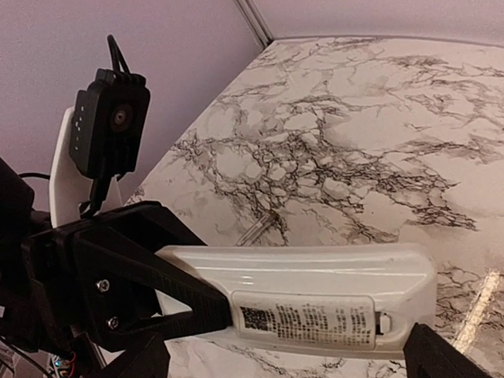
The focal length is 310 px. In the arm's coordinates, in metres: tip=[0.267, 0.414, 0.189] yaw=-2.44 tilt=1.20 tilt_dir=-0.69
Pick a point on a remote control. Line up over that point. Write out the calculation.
Remote control: at (306, 291)
Where the gripper would land: (312, 357)
Error right in the picture ≈ 0.006 m
Error up in the picture ≈ 0.021 m
Picture right, in the arm's axes = (cos(yaw), sin(yaw)) = (cos(-2.44), sin(-2.44)) = (-0.764, -0.645)
Picture up, in the arm's axes = (-sin(yaw), cos(yaw)) = (0.645, -0.764)
Move = error right × picture right + error up × picture up = 0.006 × (-0.764, -0.645) + 0.021 × (0.645, -0.764) = (0.009, -0.020) m
New position = tip + move = (0.267, 0.414) + (0.009, -0.020) = (0.276, 0.394) m
Length of the move = √(0.009² + (-0.020)²) = 0.022 m
Lined up already (within 0.02 m)? 0.022 ≥ 0.02, so no
